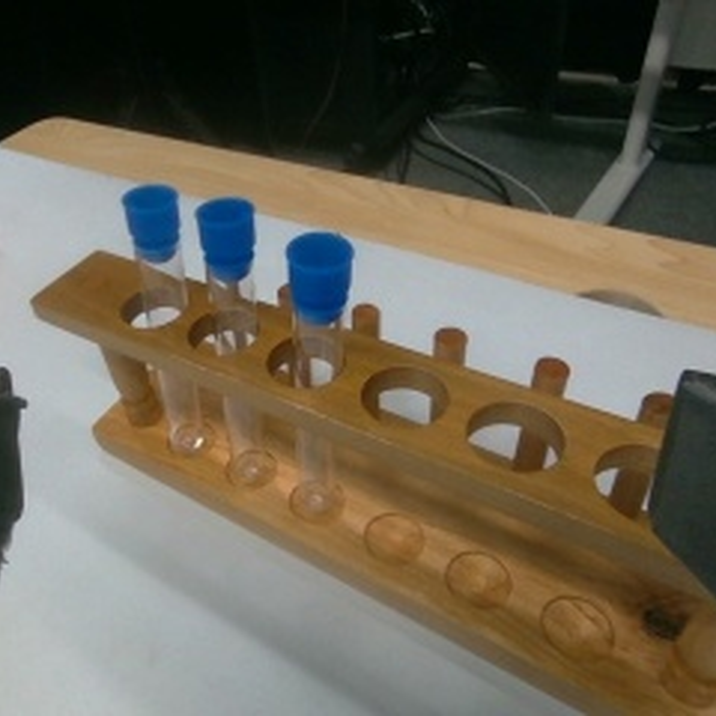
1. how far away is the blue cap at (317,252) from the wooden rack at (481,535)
approximately 120 mm
